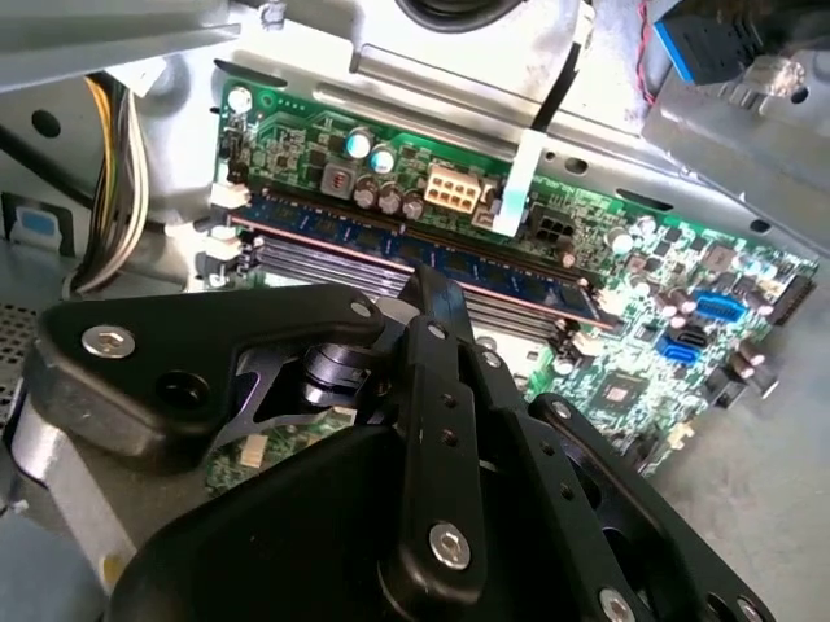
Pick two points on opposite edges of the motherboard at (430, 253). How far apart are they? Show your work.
Real size ≈ 24.6 cm
Edges: (217, 173), (775, 384)
Apparent size = √((775 − 217)² + (384 − 173)²) = 597 px
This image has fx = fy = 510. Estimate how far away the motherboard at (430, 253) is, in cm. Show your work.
Depth = focal length × real size / apparent size = 510 × 24.6 / 597 = 21.0 cm
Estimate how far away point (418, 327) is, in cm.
11.8
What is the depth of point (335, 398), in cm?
10.8
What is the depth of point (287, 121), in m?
0.180
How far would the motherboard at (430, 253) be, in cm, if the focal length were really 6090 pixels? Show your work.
Depth = focal length × real size / apparent size = 6090 × 24.6 / 597 = 250.9 cm
